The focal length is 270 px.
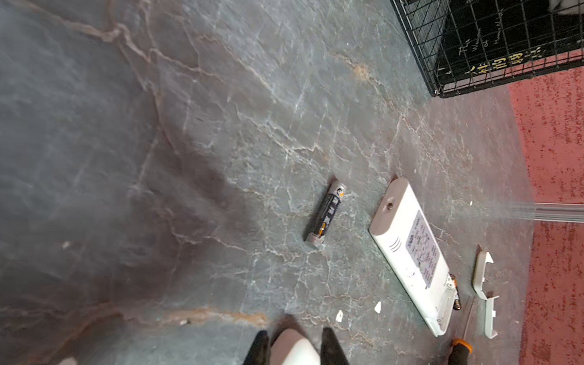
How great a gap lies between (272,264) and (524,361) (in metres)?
0.790

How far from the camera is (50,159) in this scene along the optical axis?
0.290 ft

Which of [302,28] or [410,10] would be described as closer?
[302,28]

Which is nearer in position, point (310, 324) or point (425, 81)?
point (310, 324)

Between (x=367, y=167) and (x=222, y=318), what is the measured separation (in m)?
0.137

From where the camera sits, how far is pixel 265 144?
14.3cm

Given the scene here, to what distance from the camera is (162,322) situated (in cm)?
10.9

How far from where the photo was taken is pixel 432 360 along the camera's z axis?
0.918 ft

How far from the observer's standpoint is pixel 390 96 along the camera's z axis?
226 mm

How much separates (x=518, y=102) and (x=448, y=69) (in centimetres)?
41.5

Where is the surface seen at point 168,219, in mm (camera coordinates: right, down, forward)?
(-50, 14, 111)

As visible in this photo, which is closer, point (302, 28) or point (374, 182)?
point (302, 28)

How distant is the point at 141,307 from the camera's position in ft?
0.341

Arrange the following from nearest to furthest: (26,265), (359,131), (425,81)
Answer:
1. (26,265)
2. (359,131)
3. (425,81)

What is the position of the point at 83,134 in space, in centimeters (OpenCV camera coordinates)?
(-7.1, -1.5, 9.4)

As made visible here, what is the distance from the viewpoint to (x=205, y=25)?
0.123 metres

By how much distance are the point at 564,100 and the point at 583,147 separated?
0.133m

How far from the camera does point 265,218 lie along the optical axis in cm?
14.3

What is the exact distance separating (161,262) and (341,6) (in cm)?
18.2

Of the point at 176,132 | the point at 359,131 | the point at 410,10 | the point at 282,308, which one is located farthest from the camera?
the point at 410,10

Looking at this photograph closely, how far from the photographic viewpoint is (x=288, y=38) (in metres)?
0.155

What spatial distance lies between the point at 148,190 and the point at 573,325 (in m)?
0.887

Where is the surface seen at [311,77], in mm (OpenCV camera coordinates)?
(12, -59, 166)
